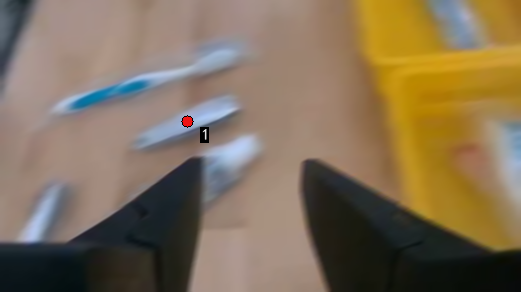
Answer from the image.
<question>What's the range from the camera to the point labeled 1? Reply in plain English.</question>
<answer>The camera is 26cm from the point labeled 1.</answer>
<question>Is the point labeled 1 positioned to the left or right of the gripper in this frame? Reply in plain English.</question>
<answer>I'm going with left.</answer>
